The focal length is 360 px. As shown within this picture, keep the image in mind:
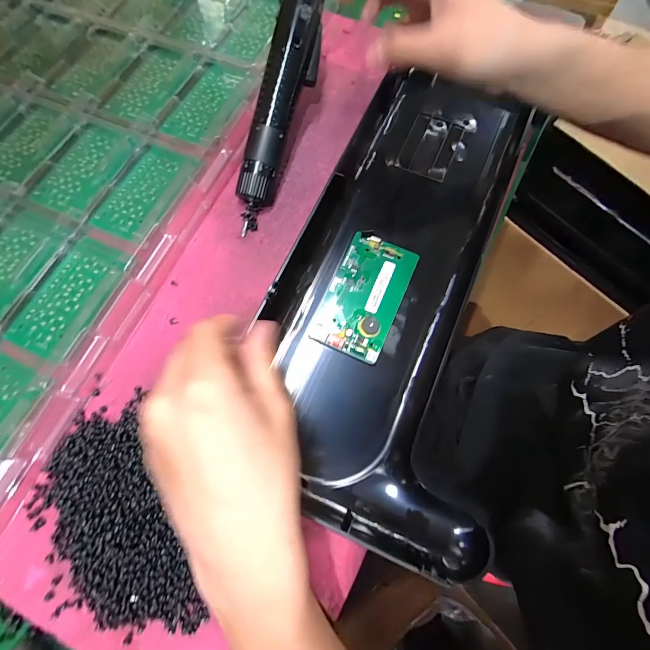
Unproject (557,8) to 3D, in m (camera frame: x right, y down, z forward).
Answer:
(0.697, -0.950, 1.093)

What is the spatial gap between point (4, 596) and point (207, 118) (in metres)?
0.419

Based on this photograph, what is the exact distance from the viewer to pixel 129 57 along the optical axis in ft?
1.287

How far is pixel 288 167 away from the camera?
0.360 m

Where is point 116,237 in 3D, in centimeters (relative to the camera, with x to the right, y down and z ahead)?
(-18.4, -7.7, 32.1)

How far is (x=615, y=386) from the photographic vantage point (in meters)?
0.339

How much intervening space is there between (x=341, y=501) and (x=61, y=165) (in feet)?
1.296

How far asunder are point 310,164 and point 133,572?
0.364 meters

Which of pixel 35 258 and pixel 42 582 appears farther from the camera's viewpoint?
pixel 35 258

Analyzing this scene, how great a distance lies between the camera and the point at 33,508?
0.861 ft

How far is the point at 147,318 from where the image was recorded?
1.022 feet

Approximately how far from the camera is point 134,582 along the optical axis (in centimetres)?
24.4

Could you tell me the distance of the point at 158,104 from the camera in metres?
0.370

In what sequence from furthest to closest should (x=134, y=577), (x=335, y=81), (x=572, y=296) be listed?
(x=572, y=296), (x=335, y=81), (x=134, y=577)

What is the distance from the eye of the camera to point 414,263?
31.7 cm

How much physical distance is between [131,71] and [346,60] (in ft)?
0.759

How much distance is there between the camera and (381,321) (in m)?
0.301

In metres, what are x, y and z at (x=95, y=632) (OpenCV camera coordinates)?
(-0.151, 0.202, 0.239)

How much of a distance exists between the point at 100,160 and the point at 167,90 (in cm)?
10.1

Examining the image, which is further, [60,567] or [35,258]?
[35,258]

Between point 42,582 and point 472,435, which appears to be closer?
point 42,582

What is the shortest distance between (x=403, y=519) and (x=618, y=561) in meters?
0.136

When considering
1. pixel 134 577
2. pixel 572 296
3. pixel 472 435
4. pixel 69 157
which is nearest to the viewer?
pixel 134 577
